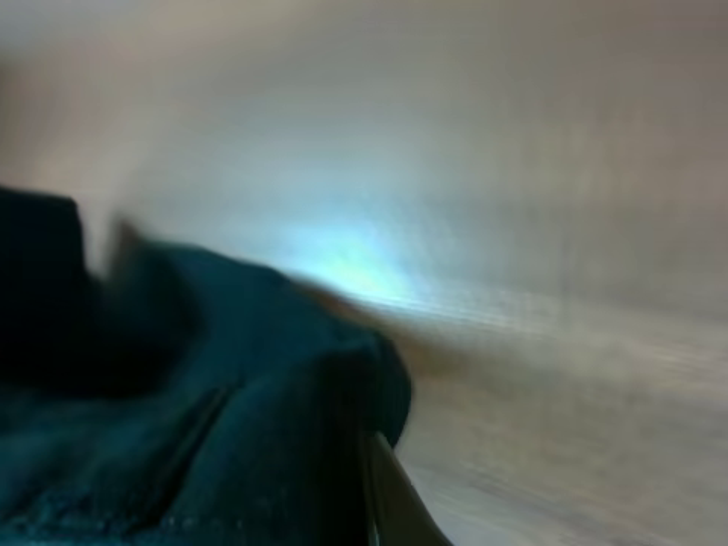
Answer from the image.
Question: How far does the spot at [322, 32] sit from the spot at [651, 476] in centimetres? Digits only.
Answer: 32.8

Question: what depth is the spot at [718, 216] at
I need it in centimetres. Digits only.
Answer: 20.5

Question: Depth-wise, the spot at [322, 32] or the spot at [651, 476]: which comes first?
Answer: spot at [651, 476]

